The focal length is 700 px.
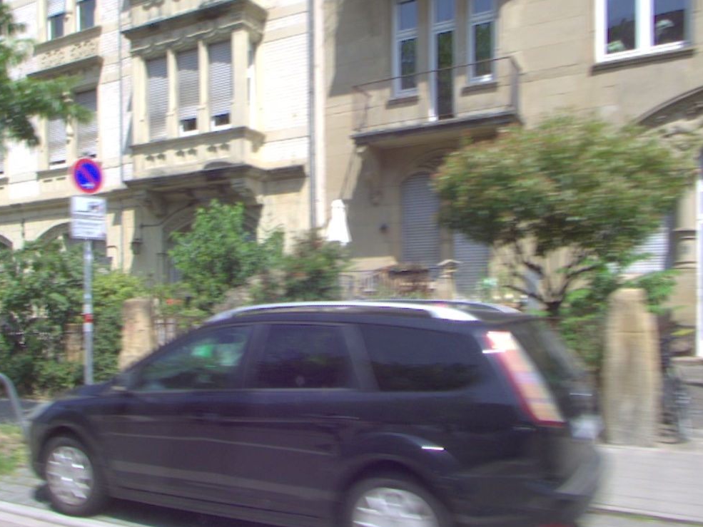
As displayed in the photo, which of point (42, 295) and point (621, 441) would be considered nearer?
point (621, 441)

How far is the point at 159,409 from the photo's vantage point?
4.56m

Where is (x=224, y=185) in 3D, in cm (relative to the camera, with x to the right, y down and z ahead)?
(-302, -178, 1649)

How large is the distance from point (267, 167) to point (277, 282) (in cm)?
707

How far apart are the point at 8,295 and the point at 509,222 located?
27.9 feet

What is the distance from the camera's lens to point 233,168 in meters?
15.5

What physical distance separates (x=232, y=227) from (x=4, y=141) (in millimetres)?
6873

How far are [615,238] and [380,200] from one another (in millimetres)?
7716

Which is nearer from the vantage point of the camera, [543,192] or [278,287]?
[543,192]

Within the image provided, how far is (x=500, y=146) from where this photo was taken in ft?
28.2

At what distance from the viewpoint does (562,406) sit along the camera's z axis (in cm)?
379

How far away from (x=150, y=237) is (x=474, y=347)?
596 inches

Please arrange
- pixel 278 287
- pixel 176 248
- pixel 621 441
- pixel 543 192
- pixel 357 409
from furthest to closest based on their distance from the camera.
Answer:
pixel 176 248
pixel 278 287
pixel 543 192
pixel 621 441
pixel 357 409

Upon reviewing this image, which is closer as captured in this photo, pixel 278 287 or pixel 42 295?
pixel 278 287

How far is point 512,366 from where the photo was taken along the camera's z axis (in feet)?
12.4

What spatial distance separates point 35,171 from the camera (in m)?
19.9

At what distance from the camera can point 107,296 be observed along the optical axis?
35.6ft

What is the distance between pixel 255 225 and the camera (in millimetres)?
16522

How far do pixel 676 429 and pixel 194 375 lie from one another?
18.3 ft

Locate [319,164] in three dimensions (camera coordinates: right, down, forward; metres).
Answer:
(-0.75, -2.11, 15.74)

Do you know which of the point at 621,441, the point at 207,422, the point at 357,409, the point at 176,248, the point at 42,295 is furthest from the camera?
the point at 176,248

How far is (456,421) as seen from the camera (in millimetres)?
3688

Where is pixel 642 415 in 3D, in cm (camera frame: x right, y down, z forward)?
(288, 146, 725)
